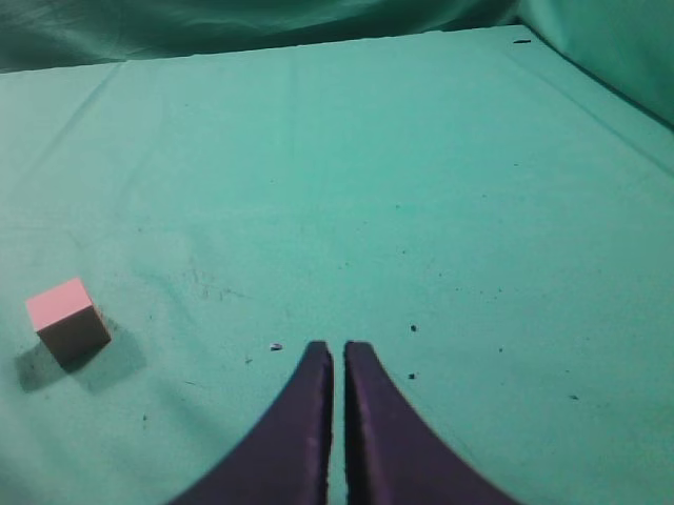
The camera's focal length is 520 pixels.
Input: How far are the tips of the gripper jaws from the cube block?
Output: About 8.6 inches.
